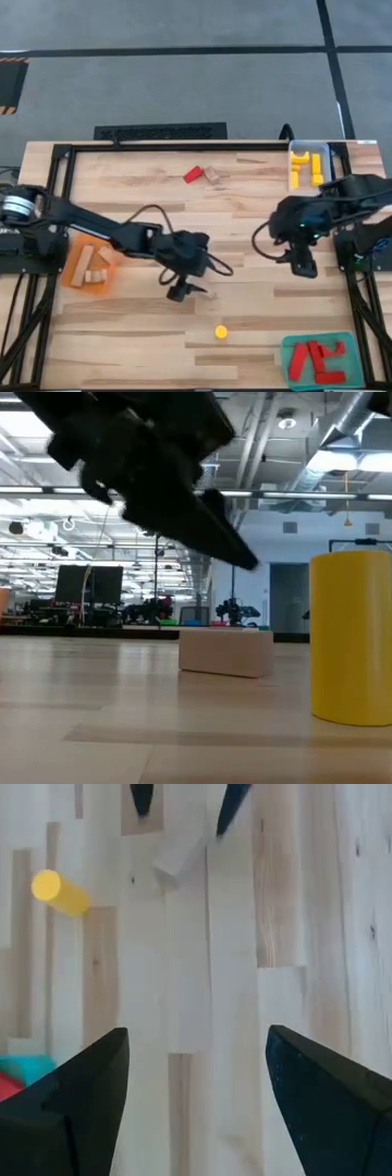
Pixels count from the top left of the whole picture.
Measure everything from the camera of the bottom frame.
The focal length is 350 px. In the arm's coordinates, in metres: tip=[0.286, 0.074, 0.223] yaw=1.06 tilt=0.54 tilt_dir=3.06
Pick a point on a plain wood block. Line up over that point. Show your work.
Plain wood block: pixel (180, 856)
Going straight down, the gripper lands at: (234, 1035)
Error right in the image: about -0.049 m
Error up in the image: about 0.180 m
Image right, in the arm's axes = (cos(yaw), sin(yaw)) = (cos(1.06), sin(1.06)) = (0.489, 0.872)
Image up, in the arm's axes = (-sin(yaw), cos(yaw)) = (-0.872, 0.489)
Move = error right * image right + error up * image up = -0.049 * (0.489, 0.872) + 0.180 * (-0.872, 0.489) = (-0.181, 0.045) m
Target = tip + move = (0.286, 0.074) + (-0.181, 0.045) = (0.105, 0.119) m
Distance to move = sqrt((-0.181)^2 + 0.045^2) = 0.187 m
Lined up before moving (within 0.02 m)? 0.187 >= 0.02, so no
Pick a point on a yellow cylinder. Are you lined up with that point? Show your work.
Yellow cylinder: pixel (60, 892)
Going straight down, the gripper lands at: (234, 1035)
Error right in the image: about -0.148 m
Error up in the image: about 0.128 m
Image right, in the arm's axes = (cos(yaw), sin(yaw)) = (cos(1.06), sin(1.06)) = (0.489, 0.872)
Image up, in the arm's axes = (-sin(yaw), cos(yaw)) = (-0.872, 0.489)
Move = error right * image right + error up * image up = -0.148 * (0.489, 0.872) + 0.128 * (-0.872, 0.489) = (-0.184, -0.066) m
Target = tip + move = (0.286, 0.074) + (-0.184, -0.066) = (0.102, 0.008) m
Distance to move = sqrt((-0.184)^2 + (-0.066)^2) = 0.195 m
Lined up (within 0.02 m)? 0.195 >= 0.02, so no
